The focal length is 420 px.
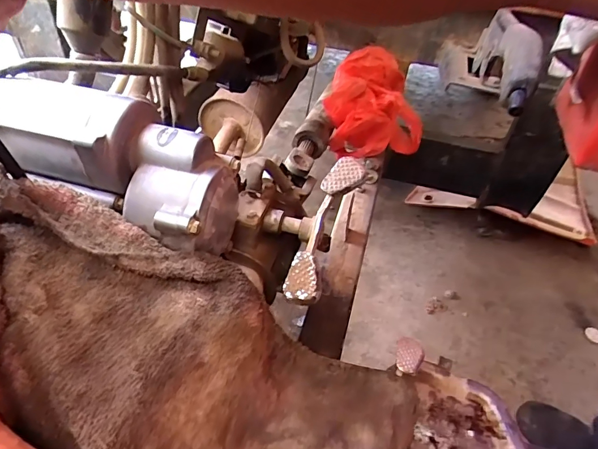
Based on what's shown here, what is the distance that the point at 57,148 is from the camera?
10.54 inches

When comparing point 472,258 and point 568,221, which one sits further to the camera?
point 568,221

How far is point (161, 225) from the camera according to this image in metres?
0.259

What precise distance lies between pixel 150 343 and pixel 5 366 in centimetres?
7.0

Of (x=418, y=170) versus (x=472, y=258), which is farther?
(x=472, y=258)

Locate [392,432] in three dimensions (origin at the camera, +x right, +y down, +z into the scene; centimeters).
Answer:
(7.8, 17.3, 34.9)

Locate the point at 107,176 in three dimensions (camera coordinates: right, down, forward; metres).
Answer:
(-0.126, -0.032, 0.277)

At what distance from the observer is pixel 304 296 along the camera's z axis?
318 millimetres

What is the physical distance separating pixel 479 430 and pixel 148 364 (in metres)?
0.346

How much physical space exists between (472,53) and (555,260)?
66.6cm

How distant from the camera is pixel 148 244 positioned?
26.0 cm

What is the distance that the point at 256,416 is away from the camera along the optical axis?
307 millimetres

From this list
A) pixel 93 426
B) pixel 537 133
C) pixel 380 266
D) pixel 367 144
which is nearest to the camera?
pixel 93 426

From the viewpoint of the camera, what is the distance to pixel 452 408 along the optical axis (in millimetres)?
431

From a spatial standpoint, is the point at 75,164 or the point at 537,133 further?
the point at 537,133

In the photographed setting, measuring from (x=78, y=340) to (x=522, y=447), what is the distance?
403mm

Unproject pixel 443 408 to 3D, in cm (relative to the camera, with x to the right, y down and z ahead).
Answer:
(14.8, 18.8, 43.0)

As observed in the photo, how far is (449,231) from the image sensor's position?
111.1cm

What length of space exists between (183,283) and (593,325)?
99.1 centimetres

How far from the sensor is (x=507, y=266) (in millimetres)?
1027

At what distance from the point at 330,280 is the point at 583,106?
380mm

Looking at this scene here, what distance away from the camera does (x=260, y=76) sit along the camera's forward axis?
51.6 cm

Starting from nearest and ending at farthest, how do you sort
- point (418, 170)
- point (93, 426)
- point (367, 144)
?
1. point (93, 426)
2. point (367, 144)
3. point (418, 170)
